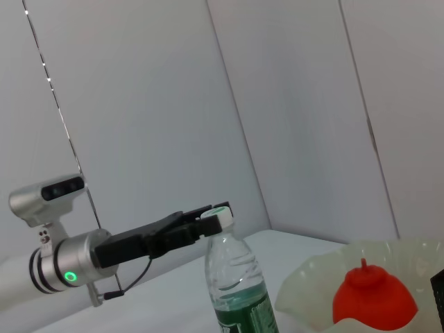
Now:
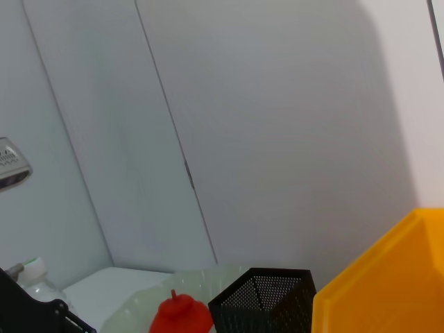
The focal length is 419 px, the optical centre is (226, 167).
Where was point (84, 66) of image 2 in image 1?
[258, 21]
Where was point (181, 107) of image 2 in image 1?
[370, 57]
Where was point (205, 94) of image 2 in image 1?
[406, 38]
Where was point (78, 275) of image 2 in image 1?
[238, 233]
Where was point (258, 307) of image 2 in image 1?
out of view
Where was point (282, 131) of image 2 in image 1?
out of view
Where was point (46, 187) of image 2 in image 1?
[213, 146]
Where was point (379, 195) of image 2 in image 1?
out of view
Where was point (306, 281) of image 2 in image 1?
out of view
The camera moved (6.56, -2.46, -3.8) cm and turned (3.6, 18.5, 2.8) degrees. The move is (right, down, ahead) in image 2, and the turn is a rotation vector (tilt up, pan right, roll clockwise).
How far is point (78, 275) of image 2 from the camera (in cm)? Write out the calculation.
Same point in image 1: (238, 233)
Lens distortion: small
With the camera's turn undone = (238, 233) rotated by (-3.6, -18.5, -2.8) degrees = (102, 267)
Disparity in x = 102 - 78 = 24 px
Pixels from centre = 102 - 226 = -124 px
Depth = (focal length * move right - pixels from centre * move ahead) / disparity = (419 * 6.56 - (-124) * (-3.8)) / 24 = (2748.64 - 471.2) / 24 = 2277.44 / 24 = 94.9 cm
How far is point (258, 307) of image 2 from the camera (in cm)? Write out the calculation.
Same point in image 1: out of view, so can't triangulate
Depth ~ 43.0 cm
